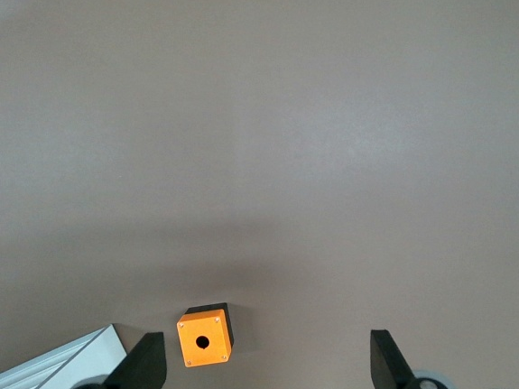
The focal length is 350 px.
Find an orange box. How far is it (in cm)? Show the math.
Pixel: (205, 334)
Edges: (201, 306), (209, 364)
Size in the image = √((209 - 201)² + (364 - 306)²) = 59 px
True size ≈ 9.7 cm
Depth = focal length × true size / size in the image = 350 × 9.7 / 59 = 57.5 cm
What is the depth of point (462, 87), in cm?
57.8
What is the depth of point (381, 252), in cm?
61.1
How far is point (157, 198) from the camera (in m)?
0.604
